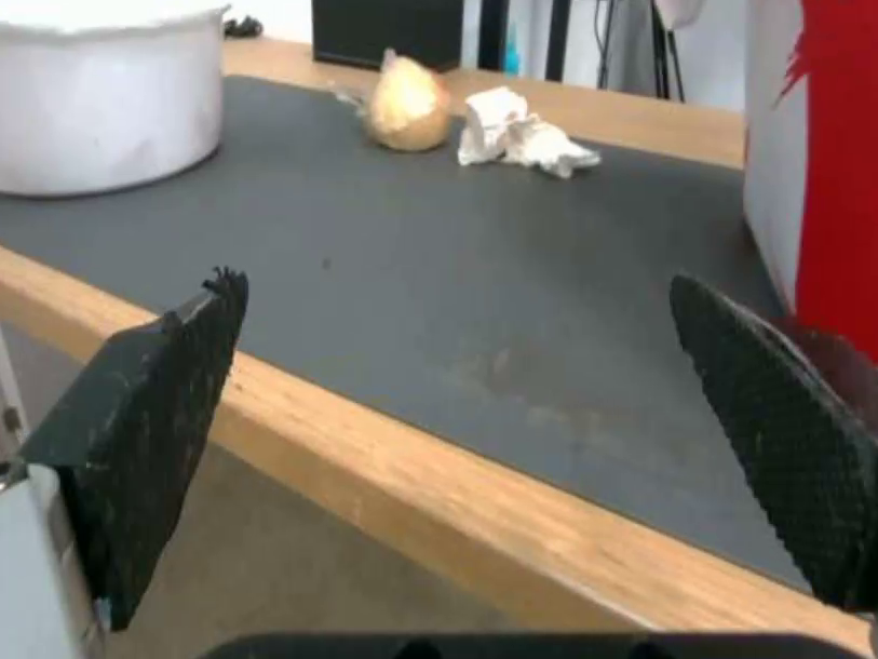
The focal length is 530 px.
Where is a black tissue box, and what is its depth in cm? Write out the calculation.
Position in the image: (364, 16)
Edge pixels: (312, 18), (461, 26)
Size in pixels = sqrt((461 - 312)**2 + (26 - 18)**2) = 149 px
True size ~ 22.5 cm
Distance from the camera = focal length * true size / size in pixels = 530 * 22.5 / 149 = 80.0 cm
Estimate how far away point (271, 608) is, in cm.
104.7
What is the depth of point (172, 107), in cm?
38.4
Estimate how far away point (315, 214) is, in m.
0.38
